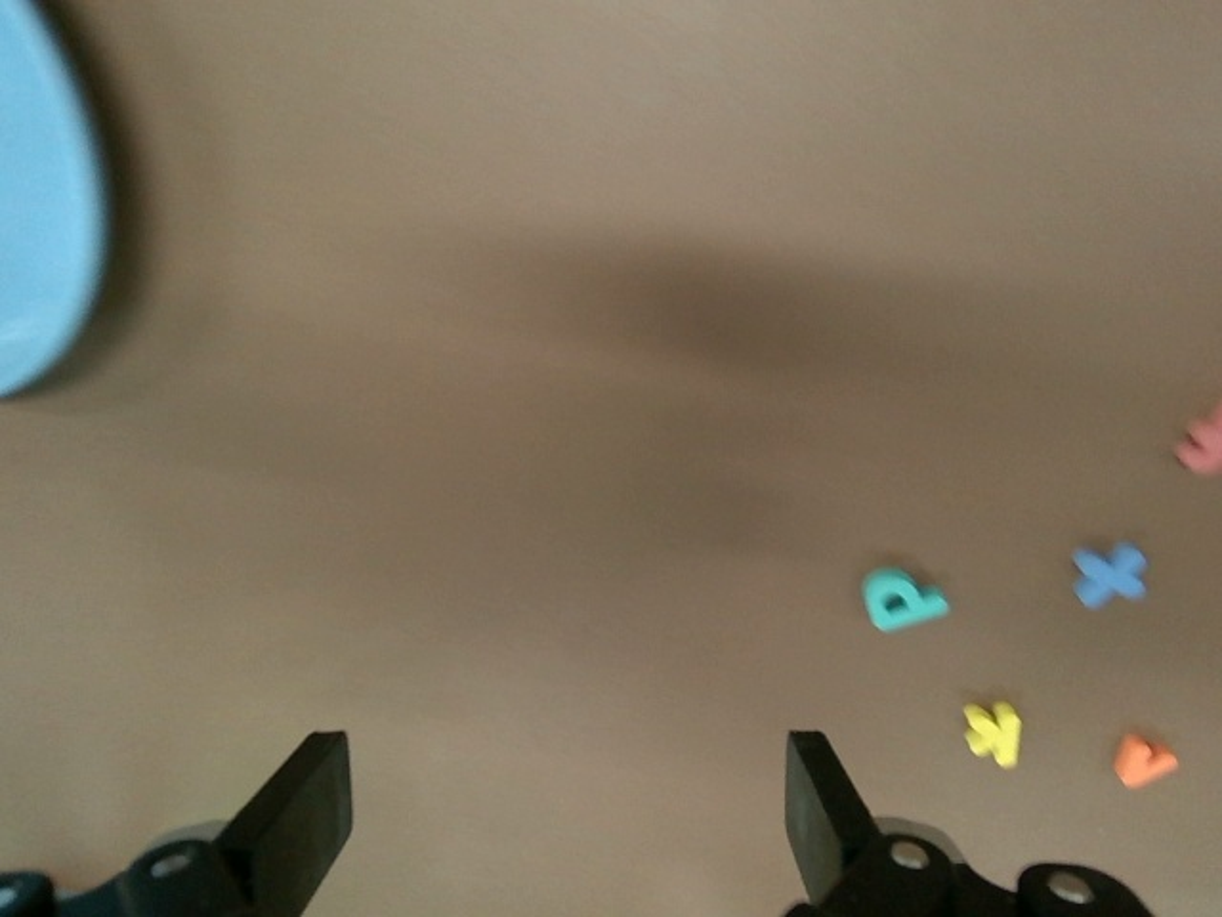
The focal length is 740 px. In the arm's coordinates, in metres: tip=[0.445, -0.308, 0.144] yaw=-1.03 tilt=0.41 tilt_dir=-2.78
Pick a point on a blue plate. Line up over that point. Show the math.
Blue plate: pixel (52, 191)
Where the gripper would land: (617, 445)
Gap right in the picture ≈ -0.195 m
Gap up in the picture ≈ 0.101 m
Picture right, in the arm's axes = (cos(yaw), sin(yaw)) = (cos(-1.03), sin(-1.03)) = (0.515, -0.857)
Picture up, in the arm's axes = (-sin(yaw), cos(yaw)) = (0.857, 0.515)
Move = gap right × picture right + gap up × picture up = -0.195 × (0.515, -0.857) + 0.101 × (0.857, 0.515) = (-0.014, 0.219) m
New position = tip + move = (0.445, -0.308) + (-0.014, 0.219) = (0.431, -0.089) m
Length of the move = √((-0.014)² + 0.219²) = 0.219 m
Lined up before moving (within 0.02 m)? 0.219 ≥ 0.02, so no
